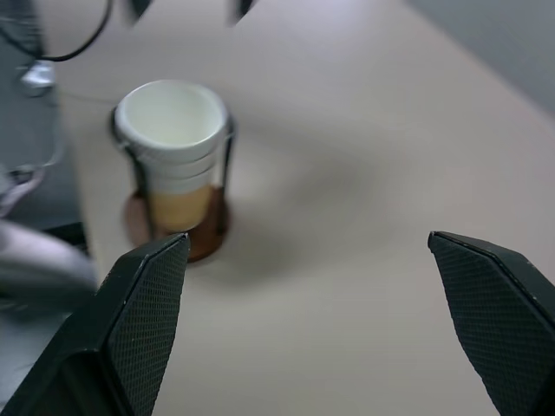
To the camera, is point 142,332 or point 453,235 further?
point 453,235

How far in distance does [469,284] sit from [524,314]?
19 millimetres

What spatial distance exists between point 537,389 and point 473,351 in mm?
19

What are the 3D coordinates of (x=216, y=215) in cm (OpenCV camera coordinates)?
(-5.6, 0.7, 33.8)

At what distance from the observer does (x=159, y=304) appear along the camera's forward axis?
79 millimetres

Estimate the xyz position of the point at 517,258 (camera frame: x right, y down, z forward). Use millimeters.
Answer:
(54, 11, 75)

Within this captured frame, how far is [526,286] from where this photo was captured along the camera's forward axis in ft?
0.216

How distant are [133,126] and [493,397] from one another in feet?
0.712

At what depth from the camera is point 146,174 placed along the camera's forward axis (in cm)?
23.3

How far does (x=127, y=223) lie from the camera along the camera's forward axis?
0.318 m

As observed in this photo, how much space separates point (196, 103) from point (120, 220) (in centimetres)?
15.4

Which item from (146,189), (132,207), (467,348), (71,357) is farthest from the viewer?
(132,207)

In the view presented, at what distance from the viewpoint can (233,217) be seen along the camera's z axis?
0.354 m

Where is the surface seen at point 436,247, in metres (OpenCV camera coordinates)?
(0.048, 0.011, 0.100)

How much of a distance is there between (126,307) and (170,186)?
0.192 meters

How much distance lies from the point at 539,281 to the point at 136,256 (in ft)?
0.279

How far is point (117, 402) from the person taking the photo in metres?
0.060

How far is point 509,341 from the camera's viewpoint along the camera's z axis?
0.068 meters

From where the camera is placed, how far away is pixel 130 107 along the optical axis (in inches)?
8.63

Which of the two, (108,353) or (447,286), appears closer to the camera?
(108,353)

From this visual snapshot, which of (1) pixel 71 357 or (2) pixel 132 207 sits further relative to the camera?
(2) pixel 132 207

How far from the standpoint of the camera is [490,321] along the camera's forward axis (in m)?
0.074

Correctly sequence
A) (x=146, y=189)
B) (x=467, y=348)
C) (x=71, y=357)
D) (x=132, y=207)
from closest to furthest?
1. (x=71, y=357)
2. (x=467, y=348)
3. (x=146, y=189)
4. (x=132, y=207)
